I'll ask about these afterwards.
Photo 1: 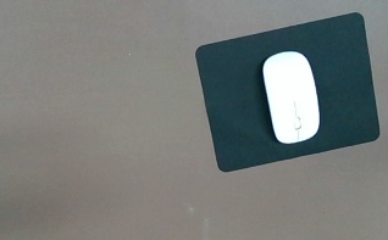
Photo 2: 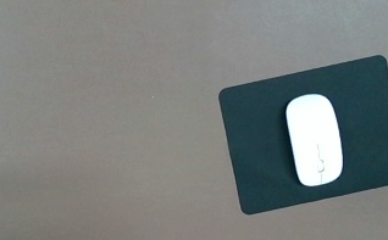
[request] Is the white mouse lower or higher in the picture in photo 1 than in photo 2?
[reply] higher
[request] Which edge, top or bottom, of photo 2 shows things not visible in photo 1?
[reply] top
